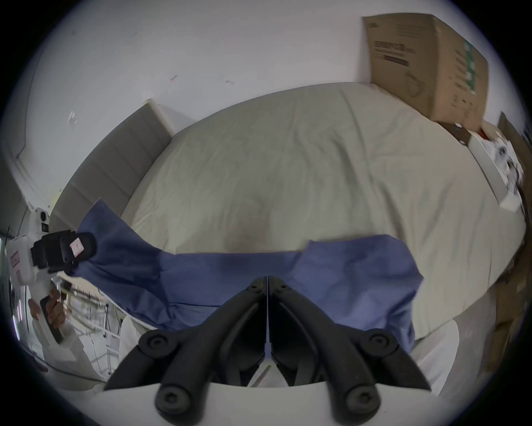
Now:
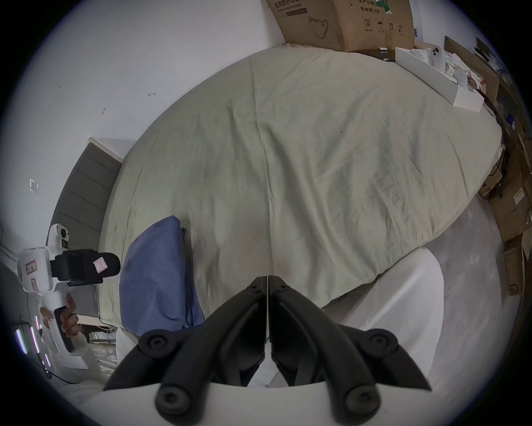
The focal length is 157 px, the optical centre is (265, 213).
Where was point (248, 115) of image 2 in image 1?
[360, 162]
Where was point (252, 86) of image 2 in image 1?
[355, 125]
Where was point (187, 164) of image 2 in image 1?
[288, 184]
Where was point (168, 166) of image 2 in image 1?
[255, 171]
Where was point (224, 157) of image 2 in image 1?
[339, 199]
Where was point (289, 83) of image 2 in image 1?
[394, 143]
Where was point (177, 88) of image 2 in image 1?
[257, 86]
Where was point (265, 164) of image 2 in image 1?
[382, 226]
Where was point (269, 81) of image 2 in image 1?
[372, 128]
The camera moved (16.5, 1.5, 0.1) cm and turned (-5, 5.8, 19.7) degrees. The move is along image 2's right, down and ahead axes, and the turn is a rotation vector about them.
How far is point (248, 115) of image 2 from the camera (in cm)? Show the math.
Same point in image 1: (360, 162)
Lens distortion: too large to triangulate
Depth by eye ≈ 30.2 cm
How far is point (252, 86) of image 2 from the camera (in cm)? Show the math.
Same point in image 1: (355, 125)
Lens distortion: too large to triangulate
Depth by eye ≈ 37.3 cm
